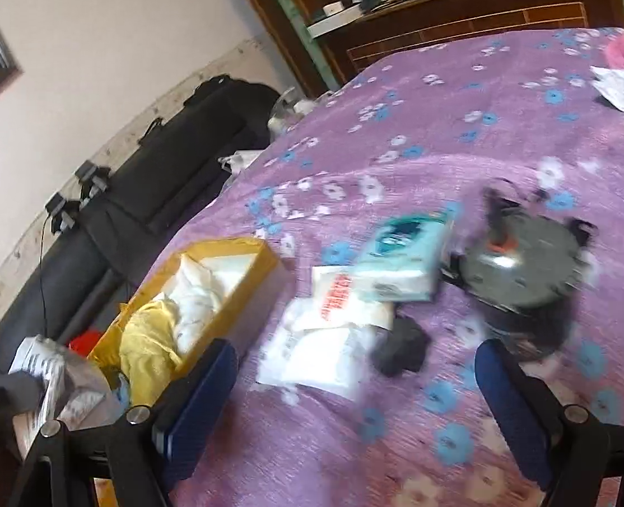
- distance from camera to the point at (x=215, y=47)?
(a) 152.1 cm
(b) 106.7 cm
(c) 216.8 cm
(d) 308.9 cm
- a
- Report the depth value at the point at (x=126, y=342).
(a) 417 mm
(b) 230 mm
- b
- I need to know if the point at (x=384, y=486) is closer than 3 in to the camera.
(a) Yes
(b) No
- b
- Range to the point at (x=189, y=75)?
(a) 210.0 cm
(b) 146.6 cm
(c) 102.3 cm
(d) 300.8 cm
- b
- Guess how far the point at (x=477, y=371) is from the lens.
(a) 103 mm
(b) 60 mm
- a
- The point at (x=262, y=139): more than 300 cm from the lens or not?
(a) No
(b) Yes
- a
